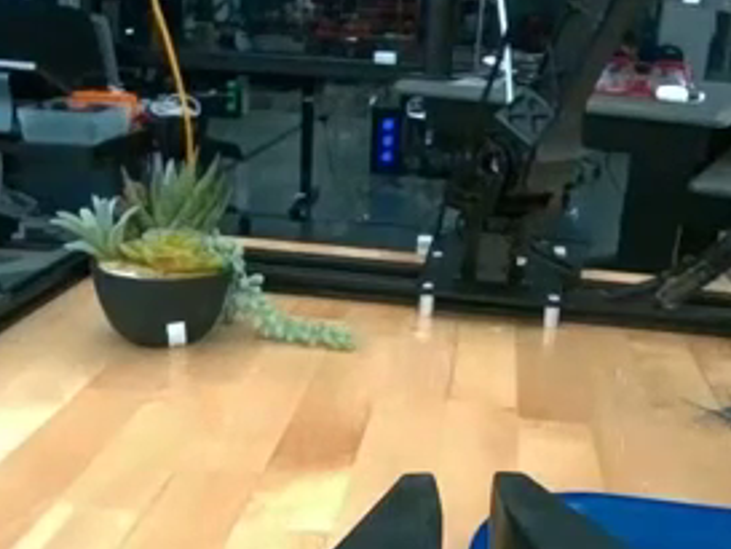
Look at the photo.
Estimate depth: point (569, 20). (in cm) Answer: It's about 67 cm away.
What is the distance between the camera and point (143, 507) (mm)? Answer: Its depth is about 443 mm.
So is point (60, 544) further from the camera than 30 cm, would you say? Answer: yep
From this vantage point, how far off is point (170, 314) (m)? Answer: Approximately 0.63 m.
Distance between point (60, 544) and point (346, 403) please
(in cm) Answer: Just about 22 cm.
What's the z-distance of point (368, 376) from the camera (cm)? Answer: Roughly 63 cm.
